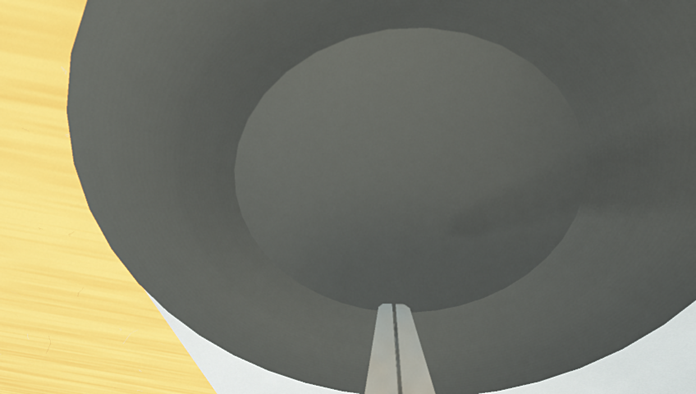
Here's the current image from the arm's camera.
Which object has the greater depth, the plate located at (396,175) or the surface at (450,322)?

The surface at (450,322)

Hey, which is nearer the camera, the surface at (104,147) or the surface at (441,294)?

The surface at (104,147)

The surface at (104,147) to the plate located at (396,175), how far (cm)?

7.7 cm

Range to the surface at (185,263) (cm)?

13.3 cm

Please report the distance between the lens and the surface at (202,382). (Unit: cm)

20.6 cm

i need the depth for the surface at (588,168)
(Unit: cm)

11.0 cm

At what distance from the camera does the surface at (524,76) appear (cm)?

9.7 cm

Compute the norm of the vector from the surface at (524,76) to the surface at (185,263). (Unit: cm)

11.3 cm

